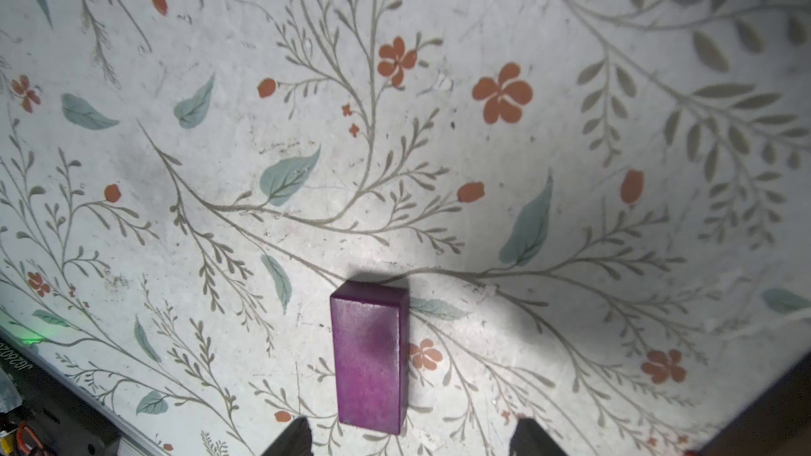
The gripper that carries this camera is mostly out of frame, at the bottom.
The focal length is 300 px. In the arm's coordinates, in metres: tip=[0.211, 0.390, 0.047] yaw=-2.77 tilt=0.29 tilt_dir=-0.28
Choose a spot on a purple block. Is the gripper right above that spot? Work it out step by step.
Purple block: pixel (370, 360)
Where the gripper would land: (439, 364)
Error right in the image ~ -0.025 m
Error up in the image ~ 0.007 m
Image right, in the arm's axes = (cos(yaw), sin(yaw)) = (cos(-2.77), sin(-2.77)) = (-0.932, -0.363)
Image up, in the arm's axes = (-sin(yaw), cos(yaw)) = (0.363, -0.932)
Move = error right * image right + error up * image up = -0.025 * (-0.932, -0.363) + 0.007 * (0.363, -0.932) = (0.026, 0.003) m
New position = tip + move = (0.211, 0.390) + (0.026, 0.003) = (0.237, 0.393) m
Length of the move = sqrt(0.026**2 + 0.003**2) = 0.026 m
Lined up (within 0.02 m)? 0.026 >= 0.02, so no
